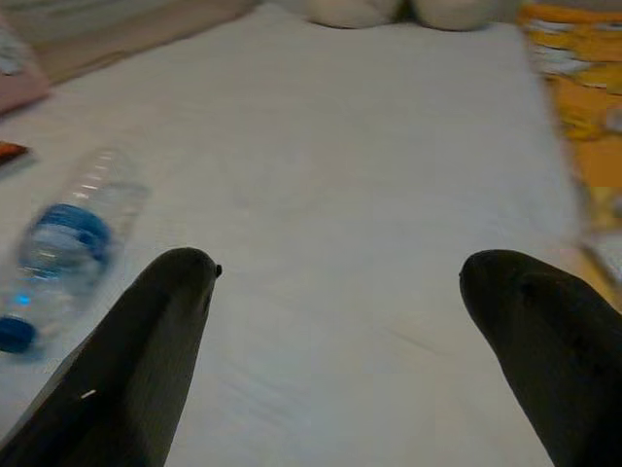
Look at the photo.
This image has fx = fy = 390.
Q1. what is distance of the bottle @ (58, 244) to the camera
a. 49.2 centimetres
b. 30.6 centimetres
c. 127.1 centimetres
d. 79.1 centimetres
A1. b

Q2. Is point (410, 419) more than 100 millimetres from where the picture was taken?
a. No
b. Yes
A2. b

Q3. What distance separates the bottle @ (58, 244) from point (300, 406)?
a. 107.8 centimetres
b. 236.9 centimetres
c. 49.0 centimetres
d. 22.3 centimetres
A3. d

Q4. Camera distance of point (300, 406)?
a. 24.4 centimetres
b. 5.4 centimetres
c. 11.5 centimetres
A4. a

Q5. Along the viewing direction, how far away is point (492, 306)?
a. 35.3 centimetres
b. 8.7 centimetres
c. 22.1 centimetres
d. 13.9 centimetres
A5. b

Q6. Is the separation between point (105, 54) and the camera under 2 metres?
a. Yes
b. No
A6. a

